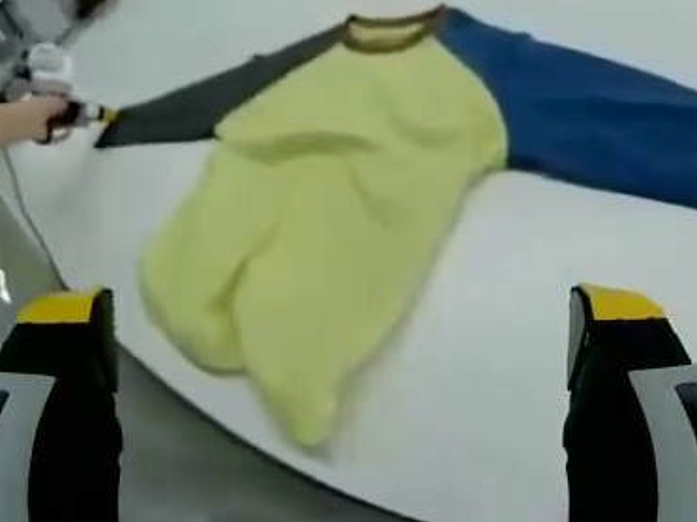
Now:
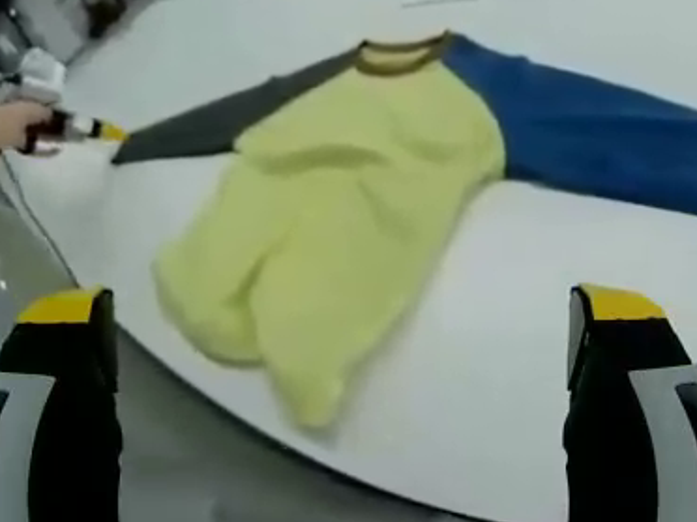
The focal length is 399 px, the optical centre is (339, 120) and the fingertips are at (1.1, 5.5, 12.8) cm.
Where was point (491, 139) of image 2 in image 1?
[492, 124]
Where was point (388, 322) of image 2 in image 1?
[385, 328]
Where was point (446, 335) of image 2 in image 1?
[444, 338]
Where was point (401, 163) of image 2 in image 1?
[394, 150]
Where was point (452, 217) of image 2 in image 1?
[450, 211]
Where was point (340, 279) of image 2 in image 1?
[329, 280]
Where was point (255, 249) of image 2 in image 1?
[241, 246]
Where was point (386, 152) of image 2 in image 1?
[378, 138]
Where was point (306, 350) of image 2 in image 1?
[295, 358]
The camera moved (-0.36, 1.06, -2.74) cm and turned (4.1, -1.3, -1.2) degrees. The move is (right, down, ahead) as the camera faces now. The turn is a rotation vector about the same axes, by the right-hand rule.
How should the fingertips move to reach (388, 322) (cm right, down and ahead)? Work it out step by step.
Same point in image 1: (385, 328)
Lens distortion: large, but it has little effect on this depth
With the camera's turn undone = (385, 328) rotated by (-4.1, 1.3, 1.2) degrees = (391, 368)
Shift in y = 368 − 322 = 46 px
Pixels from centre = 368 − 120 = 248 px
Depth = (focal length × move down − pixels from centre × move ahead) / shift = (399 × 1.06 − 248 × (-2.74)) / 46 = (422.94 − (-679.52)) / 46 = 1102.46 / 46 = 24.0 cm
Right of the camera ≈ 3.3 cm
Down from the camera ≈ 13.6 cm
From the fingertips = (right, down, depth) − fingertips = (3.3, 13.6, 24.0) − (1.1, 5.5, 12.8) = (2.2, 8.1, 11.2) cm
Between the fingers? no
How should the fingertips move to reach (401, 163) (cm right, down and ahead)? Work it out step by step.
Same point in image 1: (394, 150)
Lens distortion: small
With the camera's turn undone = (394, 150) rotated by (-4.1, 1.3, 1.2) degrees = (403, 180)
Shift in y = 180 − 163 = 17 px
Pixels from centre = 180 − 120 = 60 px
Depth = (focal length × move down − pixels from centre × move ahead) / shift = (399 × 1.06 − 60 × (-2.74)) / 17 = (422.94 − (-164.4)) / 17 = 587.34 / 17 = 34.5 cm
Right of the camera = (x − centre x) × depth / focal length = (401 − 339) × 34.5 / 399 = 5.4 cm
Down from the camera = (y − centre y) × depth / focal length = (163 − 120) × 34.5 / 399 = 3.7 cm
From the fingertips = (right, down, depth) − fingertips = (5.4, 3.7, 34.5) − (1.1, 5.5, 12.8) = (4.3, -1.8, 21.7) cm
Between the fingers? no
